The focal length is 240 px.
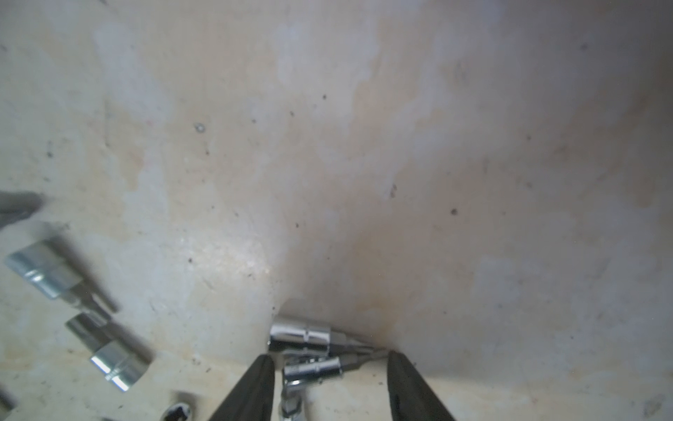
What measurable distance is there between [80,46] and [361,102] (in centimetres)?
7.6

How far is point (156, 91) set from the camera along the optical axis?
0.066 metres

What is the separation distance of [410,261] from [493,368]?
0.057 meters

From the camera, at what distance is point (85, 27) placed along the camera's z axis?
0.202 ft

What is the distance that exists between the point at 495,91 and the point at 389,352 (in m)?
0.087

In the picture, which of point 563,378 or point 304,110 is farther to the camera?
point 563,378

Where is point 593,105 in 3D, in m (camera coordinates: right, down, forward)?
(0.069, -0.028, 0.063)

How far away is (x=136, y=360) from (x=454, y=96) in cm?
14.3

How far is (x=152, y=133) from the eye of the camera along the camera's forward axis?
0.069 m

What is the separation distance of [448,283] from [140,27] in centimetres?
11.3

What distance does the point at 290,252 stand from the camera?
0.261 ft

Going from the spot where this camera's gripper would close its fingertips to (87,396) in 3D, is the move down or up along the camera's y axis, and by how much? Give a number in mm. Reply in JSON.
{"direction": "down", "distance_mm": 24}

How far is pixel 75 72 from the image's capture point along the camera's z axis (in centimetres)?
6.5

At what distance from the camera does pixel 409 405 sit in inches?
2.74

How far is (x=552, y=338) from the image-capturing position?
0.086 m

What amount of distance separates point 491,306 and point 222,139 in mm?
102

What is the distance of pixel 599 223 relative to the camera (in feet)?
0.237

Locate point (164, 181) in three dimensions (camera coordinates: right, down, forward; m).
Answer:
(-0.052, -0.011, 0.074)

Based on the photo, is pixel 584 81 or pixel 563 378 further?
pixel 563 378

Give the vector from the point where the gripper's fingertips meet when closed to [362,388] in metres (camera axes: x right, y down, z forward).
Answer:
(0.012, 0.013, 0.001)

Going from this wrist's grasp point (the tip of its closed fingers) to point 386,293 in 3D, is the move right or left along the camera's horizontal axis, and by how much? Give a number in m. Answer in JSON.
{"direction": "right", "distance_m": 0.018}

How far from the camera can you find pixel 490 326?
8.5 cm

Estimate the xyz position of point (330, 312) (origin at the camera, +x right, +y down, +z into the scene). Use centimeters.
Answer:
(-0.1, 3.1, 8.6)

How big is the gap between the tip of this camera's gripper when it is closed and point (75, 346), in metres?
0.107
